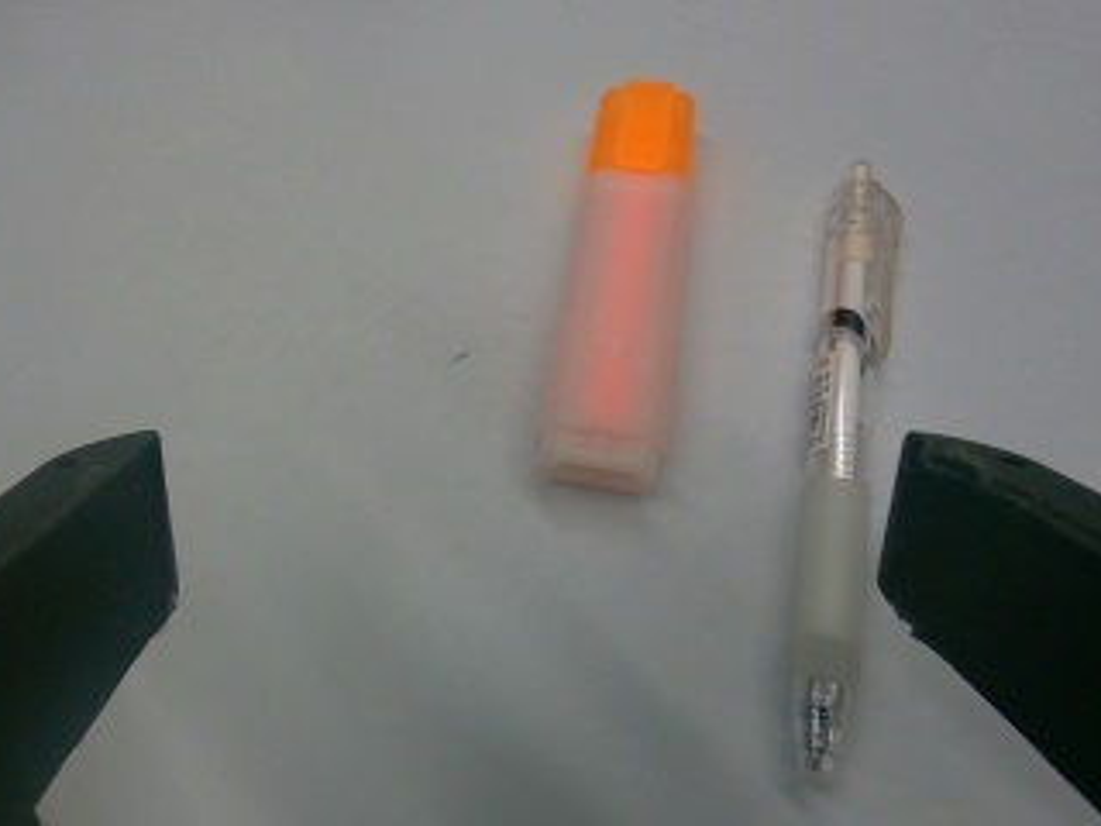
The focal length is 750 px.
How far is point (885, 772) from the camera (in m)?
0.123
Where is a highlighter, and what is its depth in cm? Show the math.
Pixel: (617, 328)
Endpoints: (569, 274), (684, 295)
Span in pixels = sqrt((684 - 569)^2 + (295 - 274)^2) = 117 px
True span ≈ 2.6 cm
Depth = focal length * true span / span in pixels = 750 * 2.6 / 117 = 16.7 cm
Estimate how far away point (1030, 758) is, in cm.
12.3
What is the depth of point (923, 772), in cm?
12.3
